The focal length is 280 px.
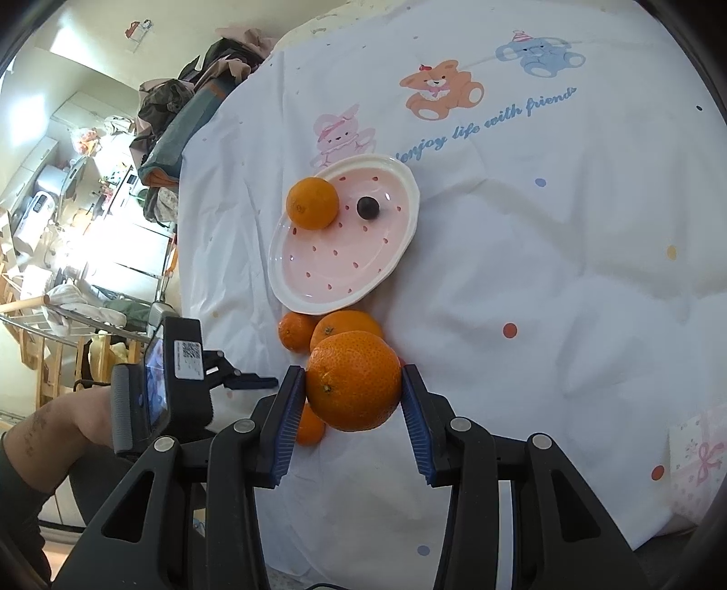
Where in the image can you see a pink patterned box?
[696, 462]

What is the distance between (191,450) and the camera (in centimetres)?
6.6

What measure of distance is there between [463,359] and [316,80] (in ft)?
1.89

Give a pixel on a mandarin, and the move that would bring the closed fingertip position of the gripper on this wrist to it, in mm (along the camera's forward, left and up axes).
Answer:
[353,381], offset (-32, 1, 8)

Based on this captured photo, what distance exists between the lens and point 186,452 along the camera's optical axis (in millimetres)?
64

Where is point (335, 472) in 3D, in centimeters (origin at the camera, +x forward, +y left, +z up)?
(21.0, 1.5, -14.8)

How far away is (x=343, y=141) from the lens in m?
0.35

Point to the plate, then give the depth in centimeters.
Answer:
(346,267), 29.3 centimeters

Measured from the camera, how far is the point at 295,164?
393 mm

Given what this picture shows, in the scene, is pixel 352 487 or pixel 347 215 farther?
pixel 347 215

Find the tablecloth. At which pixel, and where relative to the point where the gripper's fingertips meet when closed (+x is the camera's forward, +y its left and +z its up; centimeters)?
(567, 226), offset (3.3, -16.4, 9.4)

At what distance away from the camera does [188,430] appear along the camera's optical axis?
130 mm

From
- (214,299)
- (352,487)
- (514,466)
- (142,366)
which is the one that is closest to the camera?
(514,466)

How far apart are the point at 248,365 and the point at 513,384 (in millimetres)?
279

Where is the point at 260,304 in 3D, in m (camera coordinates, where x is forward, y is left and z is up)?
(0.333, 0.114, -0.003)

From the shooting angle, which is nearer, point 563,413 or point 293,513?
point 563,413

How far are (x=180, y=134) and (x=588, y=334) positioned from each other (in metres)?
0.80

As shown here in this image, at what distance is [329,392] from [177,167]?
24.49 inches

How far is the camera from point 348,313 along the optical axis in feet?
0.76

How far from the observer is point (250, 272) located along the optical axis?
36.6 cm

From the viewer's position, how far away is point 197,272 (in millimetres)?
449
